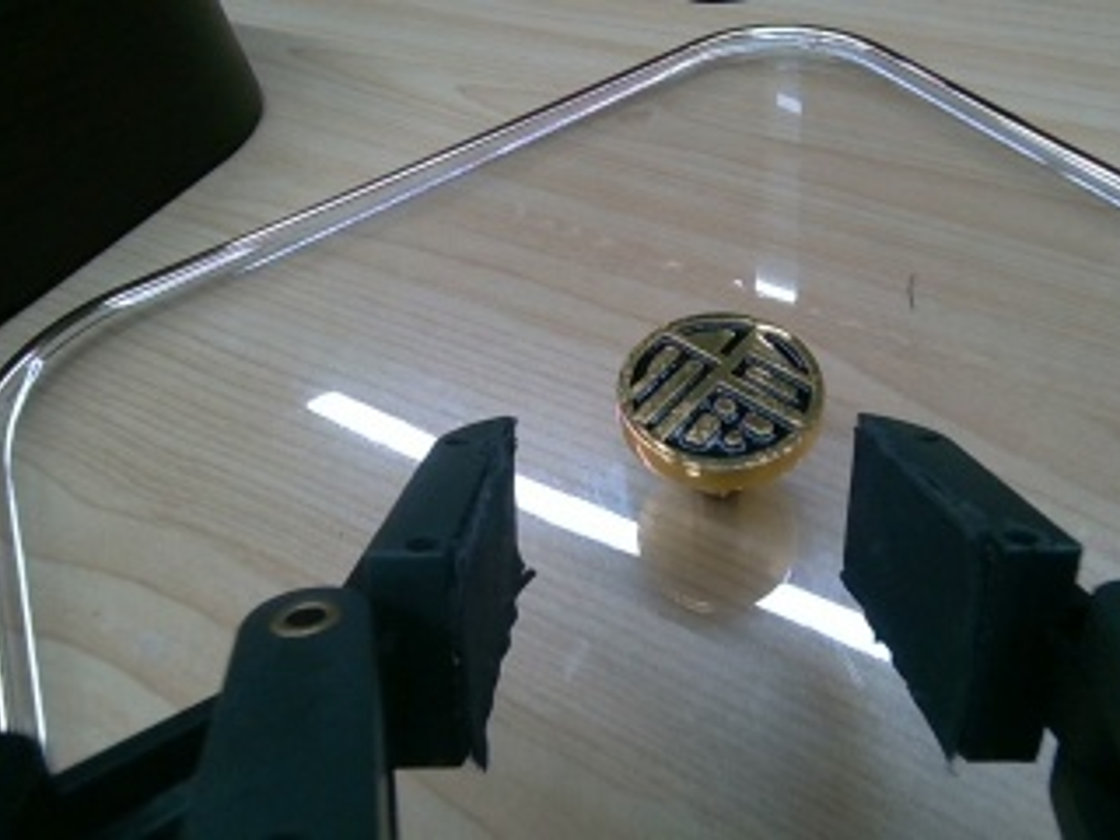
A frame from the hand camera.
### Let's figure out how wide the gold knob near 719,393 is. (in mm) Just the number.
31

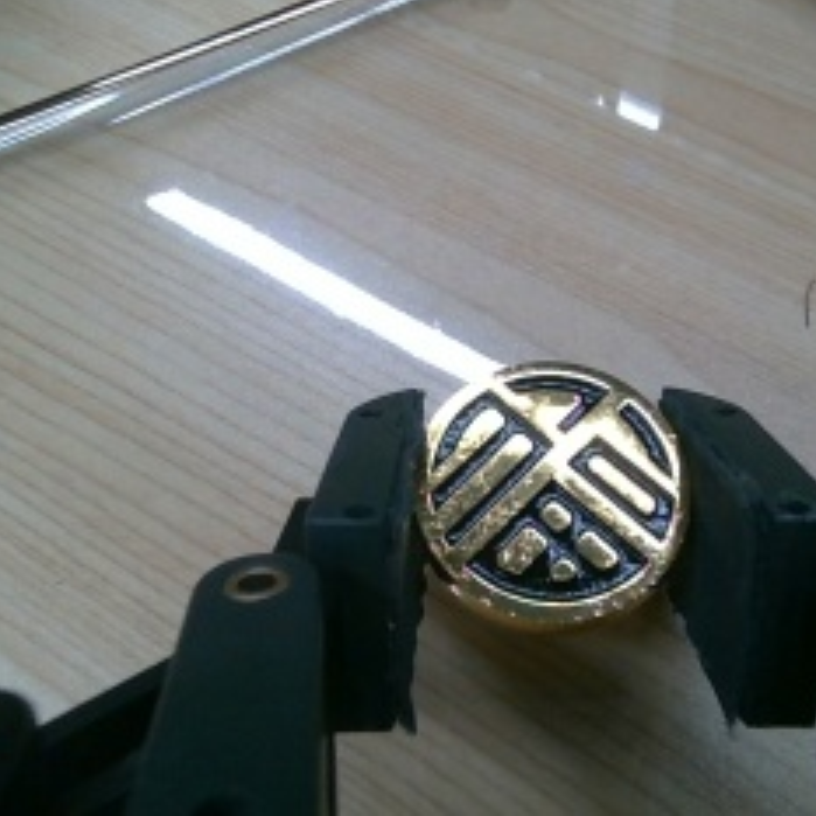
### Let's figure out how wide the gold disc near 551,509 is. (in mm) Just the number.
26

